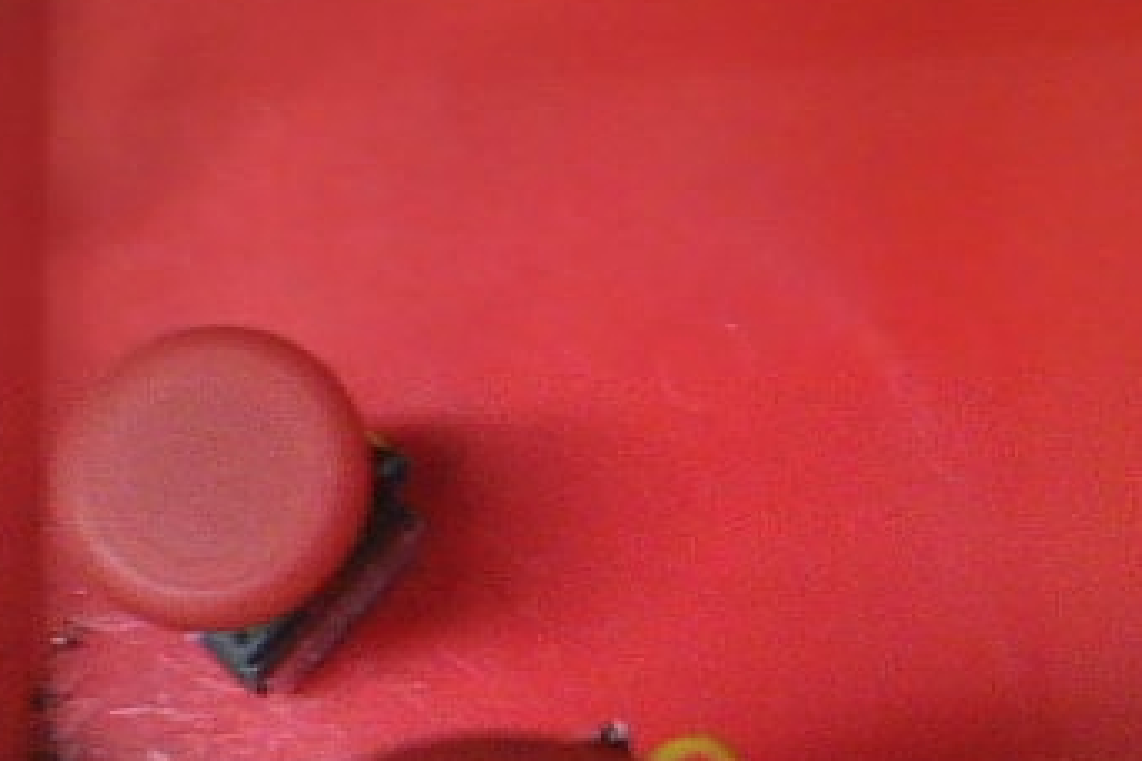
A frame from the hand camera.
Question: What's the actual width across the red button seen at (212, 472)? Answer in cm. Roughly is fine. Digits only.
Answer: 4

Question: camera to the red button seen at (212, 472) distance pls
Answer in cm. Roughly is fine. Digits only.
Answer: 20

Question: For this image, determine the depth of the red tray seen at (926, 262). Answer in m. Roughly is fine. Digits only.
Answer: 0.28

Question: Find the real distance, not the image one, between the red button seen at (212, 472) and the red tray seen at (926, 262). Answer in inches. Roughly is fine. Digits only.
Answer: 6

